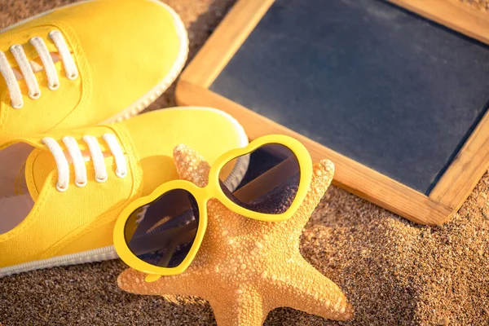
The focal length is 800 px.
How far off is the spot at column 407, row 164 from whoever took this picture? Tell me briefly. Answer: Roughly 0.566 m.
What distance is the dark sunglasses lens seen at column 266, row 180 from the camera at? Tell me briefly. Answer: Somewhere near 0.564 m.
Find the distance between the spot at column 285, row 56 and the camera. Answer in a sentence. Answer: It's roughly 0.605 m from the lens.
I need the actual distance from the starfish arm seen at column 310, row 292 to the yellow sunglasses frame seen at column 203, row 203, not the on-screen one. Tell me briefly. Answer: Close to 0.089 m.
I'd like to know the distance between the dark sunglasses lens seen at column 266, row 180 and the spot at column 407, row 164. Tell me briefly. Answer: ~0.100 m
